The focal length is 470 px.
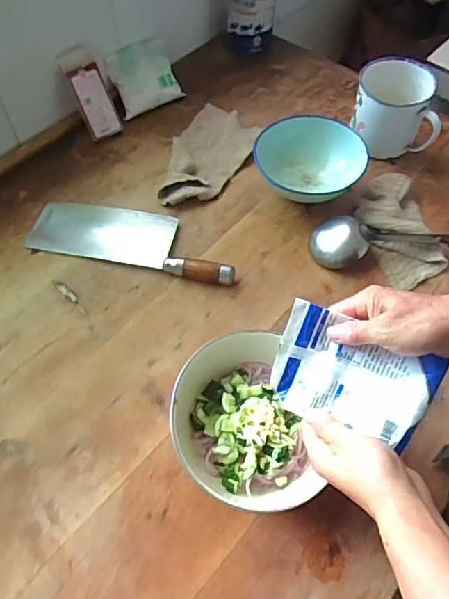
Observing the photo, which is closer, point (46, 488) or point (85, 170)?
point (46, 488)

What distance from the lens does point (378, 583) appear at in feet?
1.74

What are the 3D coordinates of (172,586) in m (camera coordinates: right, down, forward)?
(-0.058, 0.321, 0.523)

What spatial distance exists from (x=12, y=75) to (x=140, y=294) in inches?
18.14

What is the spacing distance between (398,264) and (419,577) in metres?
0.49

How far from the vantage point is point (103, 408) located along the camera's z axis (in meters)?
0.62

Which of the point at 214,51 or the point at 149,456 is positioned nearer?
the point at 149,456

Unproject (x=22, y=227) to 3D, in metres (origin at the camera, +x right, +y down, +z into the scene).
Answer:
(-0.337, -0.119, 0.780)

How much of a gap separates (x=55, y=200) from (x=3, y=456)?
439 mm

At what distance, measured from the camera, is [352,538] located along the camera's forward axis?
0.55m

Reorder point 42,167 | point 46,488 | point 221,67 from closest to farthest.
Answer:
1. point 46,488
2. point 42,167
3. point 221,67

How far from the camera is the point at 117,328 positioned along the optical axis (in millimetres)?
679

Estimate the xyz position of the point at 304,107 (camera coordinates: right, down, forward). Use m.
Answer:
(0.164, -0.392, 0.950)

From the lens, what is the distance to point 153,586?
523 mm

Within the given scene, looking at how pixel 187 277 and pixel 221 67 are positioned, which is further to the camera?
pixel 221 67

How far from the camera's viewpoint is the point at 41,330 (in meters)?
0.67

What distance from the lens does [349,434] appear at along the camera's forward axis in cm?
44.3

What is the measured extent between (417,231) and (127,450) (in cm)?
54.3

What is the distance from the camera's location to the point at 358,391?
48.2cm

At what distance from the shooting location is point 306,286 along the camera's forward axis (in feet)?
2.35

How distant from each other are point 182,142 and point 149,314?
385 millimetres

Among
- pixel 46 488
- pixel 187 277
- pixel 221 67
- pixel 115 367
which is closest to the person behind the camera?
pixel 46 488

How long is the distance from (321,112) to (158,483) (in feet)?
2.52
